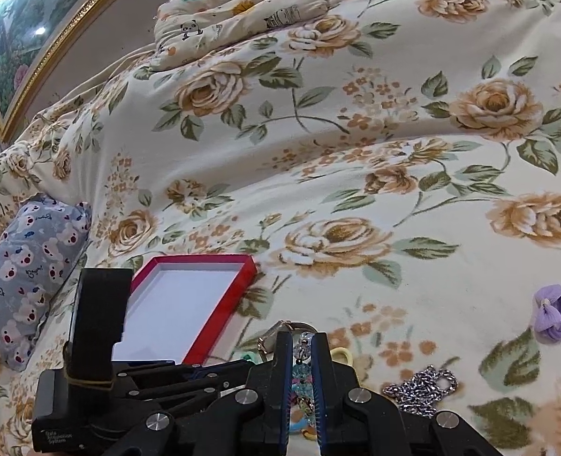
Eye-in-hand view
(1) How far is the point at [260, 231] from where the picture was taken? Answer in a sentence.
Solution: The distance between the camera and the point at [260, 231] comes out to 455 millimetres.
(2) How much deeper does the point at [335, 307] sit in the image than the point at [106, 384]? Answer in a sentence.
Solution: The front-to-back separation from the point at [106, 384] back to the point at [335, 307] is 161 millimetres.
(3) I'd like the distance from the camera to the point at [424, 125]. Answer in a sentence.
Solution: In this image, the depth of the point at [424, 125] is roughly 459 millimetres.
(4) How far into the scene is the point at [499, 307], counting from the camera? Answer in a sentence.
Solution: Looking through the camera, the point at [499, 307] is about 191 millimetres away.
(5) Tell me whether the point at [194, 76] is closer to the camera than the point at [479, 285]. Write 1 for yes and 0 for no.
Solution: 0
(6) If I drew a straight line from the point at [499, 307] to the point at [194, 76], how long would it be? Answer in a sentence.
Solution: The real-world distance between the point at [499, 307] and the point at [194, 76] is approximately 678 millimetres.
(7) Calculate the distance from the point at [424, 125] to the point at [106, 384]. Answer in a sentence.
Solution: Taking depth into account, the point at [424, 125] and the point at [106, 384] are 563 millimetres apart.
